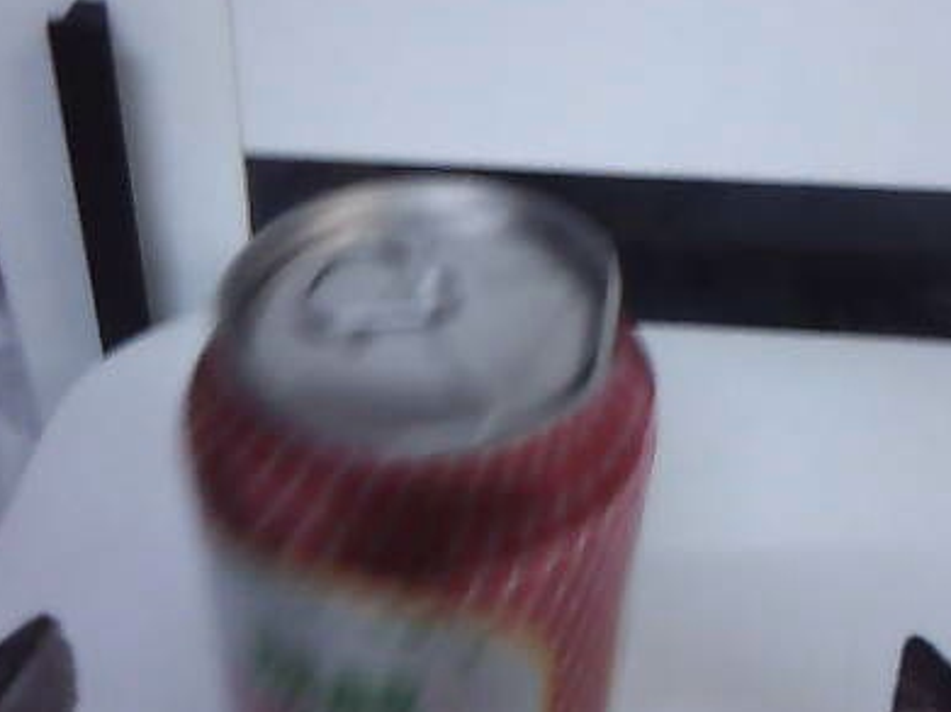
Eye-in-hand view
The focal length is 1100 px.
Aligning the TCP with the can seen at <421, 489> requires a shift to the left.
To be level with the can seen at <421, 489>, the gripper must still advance 0.033 m.
